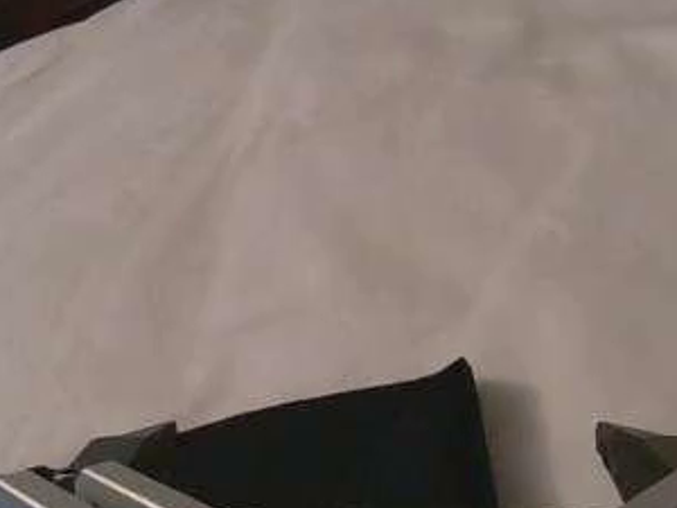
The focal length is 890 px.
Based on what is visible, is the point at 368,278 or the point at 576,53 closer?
the point at 368,278

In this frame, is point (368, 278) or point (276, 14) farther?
point (276, 14)

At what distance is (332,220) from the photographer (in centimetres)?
36.9

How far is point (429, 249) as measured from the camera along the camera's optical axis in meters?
0.32

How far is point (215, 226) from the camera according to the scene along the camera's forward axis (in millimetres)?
415

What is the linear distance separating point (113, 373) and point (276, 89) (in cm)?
23.4

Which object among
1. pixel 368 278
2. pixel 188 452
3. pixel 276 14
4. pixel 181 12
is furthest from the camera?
pixel 181 12

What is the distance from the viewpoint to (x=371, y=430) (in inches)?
10.28

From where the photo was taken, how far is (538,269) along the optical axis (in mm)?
286

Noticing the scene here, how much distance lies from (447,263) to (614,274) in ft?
0.20

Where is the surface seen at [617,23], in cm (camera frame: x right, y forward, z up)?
(12.6, 39.6, 10.4)

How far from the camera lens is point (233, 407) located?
30.3 cm

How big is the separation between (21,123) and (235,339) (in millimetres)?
584

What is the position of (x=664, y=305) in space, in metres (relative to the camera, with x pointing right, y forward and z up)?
(0.092, 0.250, -0.015)

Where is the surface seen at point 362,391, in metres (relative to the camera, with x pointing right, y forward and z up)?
(0.007, 0.275, -0.043)

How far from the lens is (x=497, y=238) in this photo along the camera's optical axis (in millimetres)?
308

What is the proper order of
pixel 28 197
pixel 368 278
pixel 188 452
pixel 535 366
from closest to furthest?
1. pixel 535 366
2. pixel 188 452
3. pixel 368 278
4. pixel 28 197

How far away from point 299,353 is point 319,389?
0.078 ft

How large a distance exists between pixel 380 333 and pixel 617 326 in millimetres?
79

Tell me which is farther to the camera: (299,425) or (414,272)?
(414,272)

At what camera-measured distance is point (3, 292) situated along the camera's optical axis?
1.557 ft

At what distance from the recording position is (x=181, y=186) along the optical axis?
481mm

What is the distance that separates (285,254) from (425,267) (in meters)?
0.07
